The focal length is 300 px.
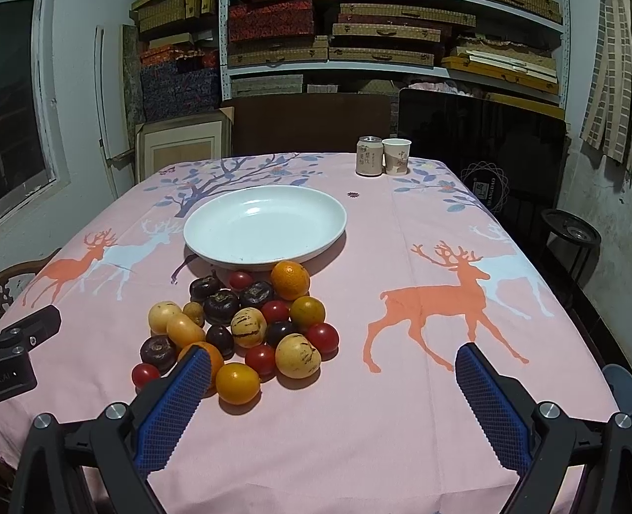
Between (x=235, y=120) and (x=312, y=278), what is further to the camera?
(x=235, y=120)

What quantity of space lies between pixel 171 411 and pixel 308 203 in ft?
1.619

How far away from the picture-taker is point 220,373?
0.240 m

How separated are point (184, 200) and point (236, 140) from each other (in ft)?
3.415

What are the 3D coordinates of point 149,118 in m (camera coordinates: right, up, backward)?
(-1.082, 0.885, -1.598)

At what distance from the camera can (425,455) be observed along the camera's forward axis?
19.2 cm

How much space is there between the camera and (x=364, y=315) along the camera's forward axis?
336 millimetres

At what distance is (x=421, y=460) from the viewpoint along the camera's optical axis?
19.0 cm

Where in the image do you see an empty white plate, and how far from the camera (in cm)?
(267, 226), 50.4 cm

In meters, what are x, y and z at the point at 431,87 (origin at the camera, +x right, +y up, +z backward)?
(0.580, 0.879, -1.310)

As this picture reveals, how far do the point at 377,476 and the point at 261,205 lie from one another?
48.1cm

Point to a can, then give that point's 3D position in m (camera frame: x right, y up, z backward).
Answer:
(369,163), at (0.126, 0.226, -0.701)

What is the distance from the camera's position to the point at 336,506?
0.538ft

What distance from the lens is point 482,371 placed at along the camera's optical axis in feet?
0.271

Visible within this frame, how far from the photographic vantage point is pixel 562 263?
1.368 metres

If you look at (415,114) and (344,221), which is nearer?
(344,221)

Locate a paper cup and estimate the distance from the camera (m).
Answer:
(396, 163), 0.704 m

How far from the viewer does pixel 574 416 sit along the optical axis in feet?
0.596

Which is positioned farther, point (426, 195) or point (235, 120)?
point (235, 120)

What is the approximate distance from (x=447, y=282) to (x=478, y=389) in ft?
1.039

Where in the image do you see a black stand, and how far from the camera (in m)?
(573, 234), 1.068 m
